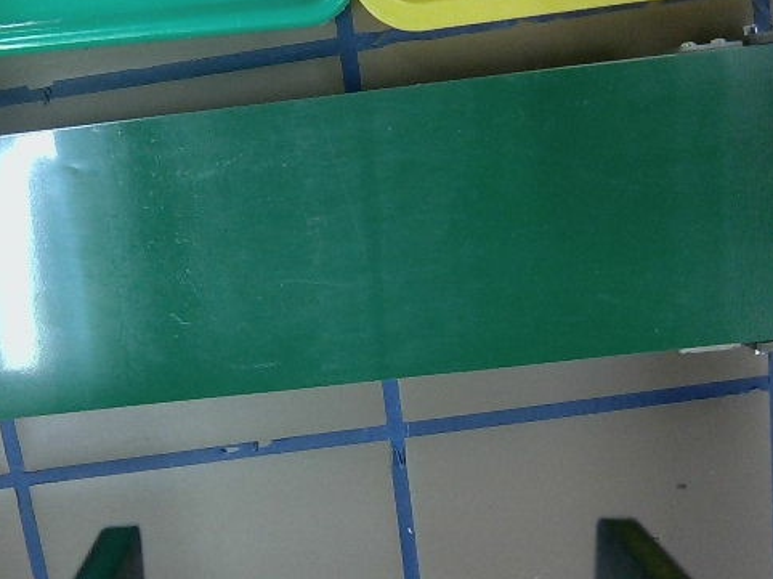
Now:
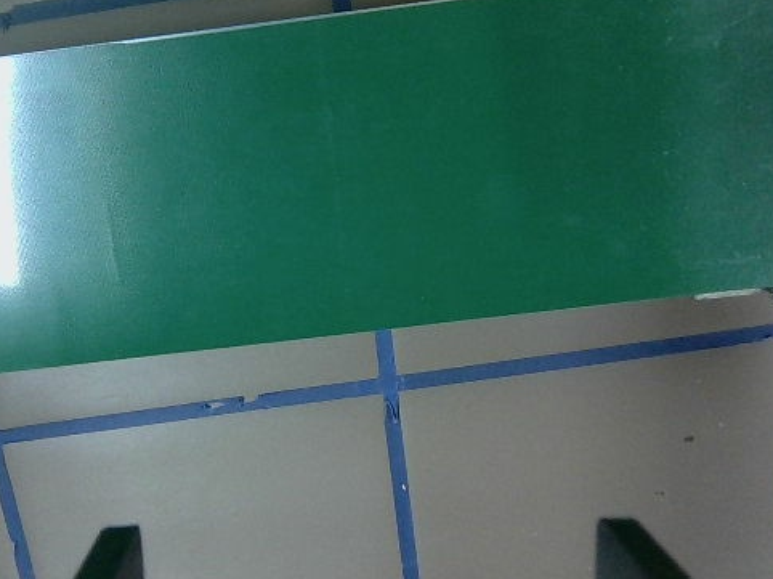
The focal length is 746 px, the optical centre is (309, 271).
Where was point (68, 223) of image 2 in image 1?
[101, 280]
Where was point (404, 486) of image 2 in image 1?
[410, 526]
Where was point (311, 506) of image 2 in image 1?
[322, 547]
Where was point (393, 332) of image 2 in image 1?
[400, 383]
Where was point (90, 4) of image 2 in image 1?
[124, 80]
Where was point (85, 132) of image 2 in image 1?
[120, 198]
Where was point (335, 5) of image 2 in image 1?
[347, 82]
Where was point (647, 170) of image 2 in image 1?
[631, 236]
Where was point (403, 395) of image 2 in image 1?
[409, 441]
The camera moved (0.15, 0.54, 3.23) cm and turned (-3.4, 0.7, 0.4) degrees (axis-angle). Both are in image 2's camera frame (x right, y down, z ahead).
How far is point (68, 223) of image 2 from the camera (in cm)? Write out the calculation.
Match in image 1: (101, 280)
Lens distortion: small
With the camera's turn undone = (101, 280) rotated by (3.4, -0.7, -0.4) degrees = (91, 237)
Parallax in x = 91 − 68 = 23 px
Pixels from centre = 91 − 309 = -218 px
Depth = (focal length × move right − pixels from centre × move ahead) / parallax = (746 × 0.15 − (-218) × 3.23) / 23 = (111.9 − (-704.14)) / 23 = 816.04 / 23 = 35.5 cm
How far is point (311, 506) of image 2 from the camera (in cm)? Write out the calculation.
Match in image 1: (322, 547)
Lens distortion: small
With the camera's turn undone = (322, 547) rotated by (3.4, -0.7, -0.4) degrees = (314, 498)
Parallax in y = 498 − 506 = -8 px, too small to triangulate
Estimated depth ≈ 46.5 cm
